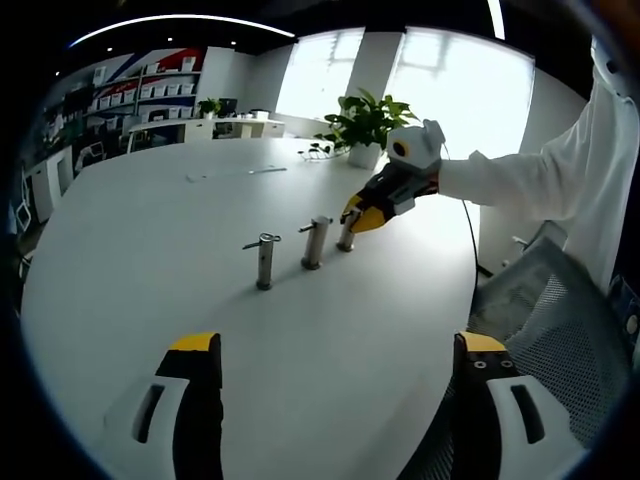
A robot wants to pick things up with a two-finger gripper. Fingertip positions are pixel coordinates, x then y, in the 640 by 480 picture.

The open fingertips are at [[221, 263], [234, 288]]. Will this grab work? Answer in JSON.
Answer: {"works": false, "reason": "misses"}

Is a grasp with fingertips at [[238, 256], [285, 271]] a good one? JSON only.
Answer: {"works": true}

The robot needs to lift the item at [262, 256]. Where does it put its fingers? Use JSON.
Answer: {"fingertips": [[250, 254], [280, 272]]}

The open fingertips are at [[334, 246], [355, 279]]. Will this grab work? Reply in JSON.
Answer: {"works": false, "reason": "finger_hits_object"}

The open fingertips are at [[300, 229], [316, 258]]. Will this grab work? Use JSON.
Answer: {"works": true}

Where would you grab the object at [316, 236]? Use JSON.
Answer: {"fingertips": [[279, 248], [341, 238]]}

